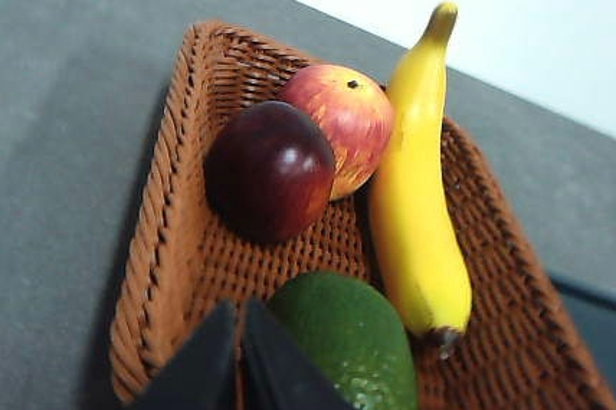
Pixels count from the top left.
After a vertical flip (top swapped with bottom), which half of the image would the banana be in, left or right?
Right.
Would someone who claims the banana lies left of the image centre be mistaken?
Yes.
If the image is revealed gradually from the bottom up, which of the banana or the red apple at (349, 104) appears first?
The banana.
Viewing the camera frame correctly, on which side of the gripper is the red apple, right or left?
Right.
